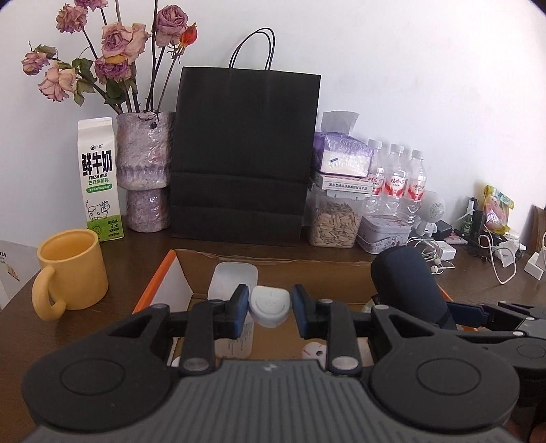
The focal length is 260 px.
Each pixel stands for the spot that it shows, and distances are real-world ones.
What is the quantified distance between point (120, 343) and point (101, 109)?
63.1 cm

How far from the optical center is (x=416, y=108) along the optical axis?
1.692 feet

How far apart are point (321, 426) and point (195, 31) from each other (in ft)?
1.304

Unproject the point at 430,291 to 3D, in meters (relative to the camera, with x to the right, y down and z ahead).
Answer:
(0.120, 0.048, 0.161)

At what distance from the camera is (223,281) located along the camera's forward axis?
9.00 inches

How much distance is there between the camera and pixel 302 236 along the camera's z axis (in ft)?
1.767

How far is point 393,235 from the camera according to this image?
493 millimetres

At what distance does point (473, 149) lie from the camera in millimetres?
560

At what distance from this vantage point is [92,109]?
46.2 centimetres

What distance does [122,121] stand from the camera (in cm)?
38.2

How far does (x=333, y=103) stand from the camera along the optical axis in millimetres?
510

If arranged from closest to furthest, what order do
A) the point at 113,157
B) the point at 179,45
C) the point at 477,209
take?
the point at 179,45, the point at 113,157, the point at 477,209

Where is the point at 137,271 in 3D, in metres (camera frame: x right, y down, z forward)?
(-0.209, 0.069, 0.357)

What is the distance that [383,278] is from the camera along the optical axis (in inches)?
6.57

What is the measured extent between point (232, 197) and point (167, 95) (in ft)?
0.899

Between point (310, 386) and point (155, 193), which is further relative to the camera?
point (155, 193)

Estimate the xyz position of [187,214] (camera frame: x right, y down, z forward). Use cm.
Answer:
(-16.0, -2.5, 47.1)

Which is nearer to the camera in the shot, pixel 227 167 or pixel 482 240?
pixel 227 167

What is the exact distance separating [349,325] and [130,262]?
1.295 ft

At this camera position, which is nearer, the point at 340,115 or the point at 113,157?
the point at 113,157

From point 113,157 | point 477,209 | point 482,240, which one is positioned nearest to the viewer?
point 113,157

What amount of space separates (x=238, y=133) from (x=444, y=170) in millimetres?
565

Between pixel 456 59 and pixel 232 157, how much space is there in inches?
27.07
